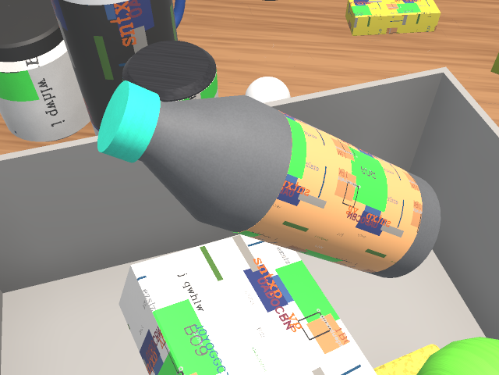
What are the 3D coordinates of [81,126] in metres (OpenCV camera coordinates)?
(-0.144, -0.052, 0.438)

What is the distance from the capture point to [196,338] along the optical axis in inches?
8.43

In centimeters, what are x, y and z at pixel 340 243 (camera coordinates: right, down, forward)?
(4.2, 2.6, 23.8)

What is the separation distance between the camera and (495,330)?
0.307 m

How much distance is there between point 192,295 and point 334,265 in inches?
5.98

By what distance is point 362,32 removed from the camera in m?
0.530

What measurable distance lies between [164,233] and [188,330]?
0.440 feet

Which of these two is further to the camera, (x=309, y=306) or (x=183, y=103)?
(x=309, y=306)

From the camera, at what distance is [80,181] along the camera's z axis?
0.286 m

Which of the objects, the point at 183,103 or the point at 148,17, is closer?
the point at 183,103

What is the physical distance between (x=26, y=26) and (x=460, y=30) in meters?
0.422

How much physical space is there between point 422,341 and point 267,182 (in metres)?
0.179

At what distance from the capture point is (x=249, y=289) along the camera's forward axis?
0.239 meters

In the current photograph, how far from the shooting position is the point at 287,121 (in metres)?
0.221

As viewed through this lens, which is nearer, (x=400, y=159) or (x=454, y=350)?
(x=454, y=350)

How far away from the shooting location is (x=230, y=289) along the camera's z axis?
0.236 metres

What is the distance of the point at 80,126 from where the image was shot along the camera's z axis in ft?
1.433

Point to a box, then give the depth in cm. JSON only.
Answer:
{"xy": [391, 16], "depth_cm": 51.9}
